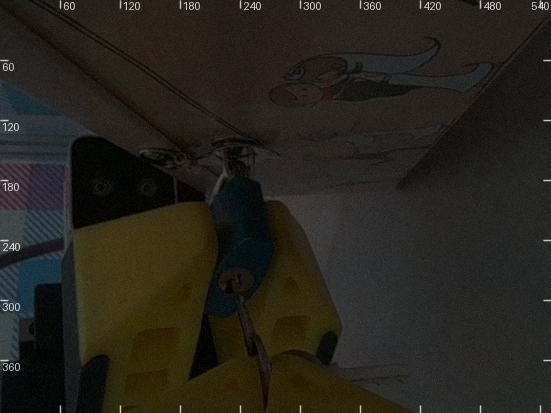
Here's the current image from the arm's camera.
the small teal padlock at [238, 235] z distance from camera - 9.9 centimeters
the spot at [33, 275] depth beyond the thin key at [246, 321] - 65.4 centimeters
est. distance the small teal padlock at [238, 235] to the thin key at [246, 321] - 2.2 centimeters
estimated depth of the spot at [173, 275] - 10.0 centimeters
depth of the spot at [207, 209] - 11.0 centimeters
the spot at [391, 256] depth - 24.1 centimeters
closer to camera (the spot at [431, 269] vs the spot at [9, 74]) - the spot at [9, 74]
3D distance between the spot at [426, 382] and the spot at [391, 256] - 6.1 centimeters
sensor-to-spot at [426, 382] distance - 21.0 centimeters
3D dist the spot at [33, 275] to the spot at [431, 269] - 72.6 centimeters
